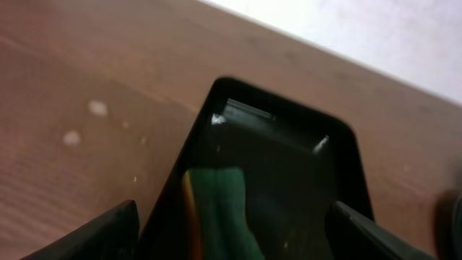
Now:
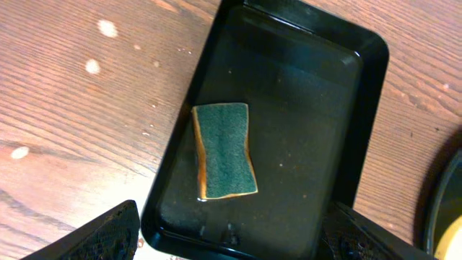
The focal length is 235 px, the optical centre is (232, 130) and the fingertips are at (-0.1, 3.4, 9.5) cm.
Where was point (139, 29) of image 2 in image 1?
[130, 112]
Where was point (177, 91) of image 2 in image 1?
[162, 166]
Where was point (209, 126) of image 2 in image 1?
[204, 191]
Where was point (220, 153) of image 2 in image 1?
[218, 222]
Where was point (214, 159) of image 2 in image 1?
[210, 229]
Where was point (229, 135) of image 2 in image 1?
[227, 201]
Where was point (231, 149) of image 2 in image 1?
[230, 216]
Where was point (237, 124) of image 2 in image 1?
[234, 189]
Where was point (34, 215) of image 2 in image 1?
out of view
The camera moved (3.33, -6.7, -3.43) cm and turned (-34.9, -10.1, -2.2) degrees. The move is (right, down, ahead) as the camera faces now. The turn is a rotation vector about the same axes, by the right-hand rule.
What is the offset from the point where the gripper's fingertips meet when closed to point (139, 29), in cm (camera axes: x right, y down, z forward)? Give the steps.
Match in image 1: (130, 112)
Lens distortion: small
With the camera's turn undone = (130, 112) rotated by (34.9, 10.1, 2.2) degrees = (160, -59)
Shift in y = -59 - 29 = -88 px
Pixels from centre = -59 - 130 = -189 px
Depth = (focal length × move down - pixels from centre × move ahead) / shift = (235 × (-6.7) - (-189) × (-3.43)) / (-88) = (-1574.5 - 648.27) / (-88) = -2222.77 / (-88) = 25.3 cm
Right of the camera = (x - centre x) × depth / focal length = (139 - 232) × 25.3 / 235 = -10.0 cm
Down from the camera = (y - centre y) × depth / focal length = (29 - 130) × 25.3 / 235 = -10.9 cm
Offset = (right, down, depth) - fingertips = (-10.0, -10.9, 25.3) - (-0.1, 3.4, 9.5) = (-9.9, -14.3, 15.8) cm
Between the fingers? no
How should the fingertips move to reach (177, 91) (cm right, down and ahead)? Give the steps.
Match in image 1: (162, 166)
Lens distortion: small
With the camera's turn undone = (162, 166) rotated by (34.9, 10.1, 2.2) degrees = (203, 13)
Shift in y = 13 - 91 = -78 px
Pixels from centre = 13 - 130 = -117 px
Depth = (focal length × move down - pixels from centre × move ahead) / shift = (235 × (-6.7) - (-117) × (-3.43)) / (-78) = (-1574.5 - 401.31) / (-78) = -1975.81 / (-78) = 25.3 cm
Right of the camera = (x - centre x) × depth / focal length = (177 - 232) × 25.3 / 235 = -5.9 cm
Down from the camera = (y - centre y) × depth / focal length = (91 - 130) × 25.3 / 235 = -4.2 cm
Offset = (right, down, depth) - fingertips = (-5.9, -4.2, 25.3) - (-0.1, 3.4, 9.5) = (-5.8, -7.6, 15.8) cm
Between the fingers? no
